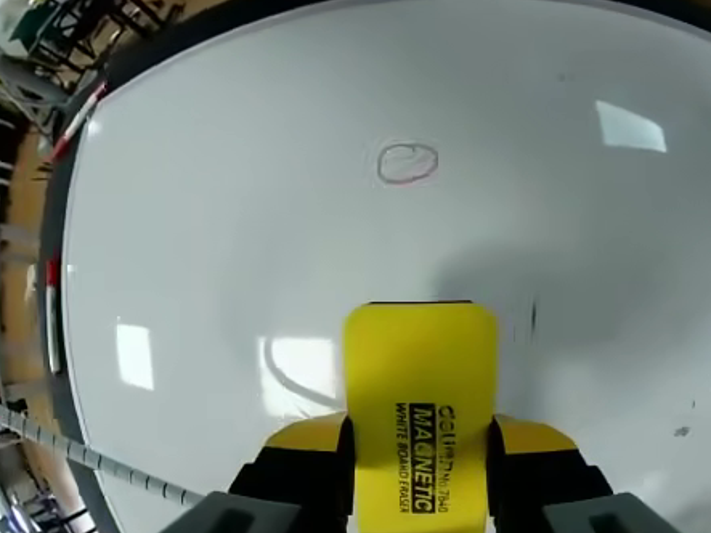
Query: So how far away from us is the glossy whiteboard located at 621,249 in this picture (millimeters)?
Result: 145 mm
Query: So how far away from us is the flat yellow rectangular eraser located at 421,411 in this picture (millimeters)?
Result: 89 mm
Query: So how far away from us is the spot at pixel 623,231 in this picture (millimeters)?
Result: 145 mm
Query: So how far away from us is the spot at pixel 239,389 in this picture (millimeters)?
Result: 202 mm
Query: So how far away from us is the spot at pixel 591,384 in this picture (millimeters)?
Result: 145 mm
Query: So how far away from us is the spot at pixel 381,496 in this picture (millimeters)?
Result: 89 mm
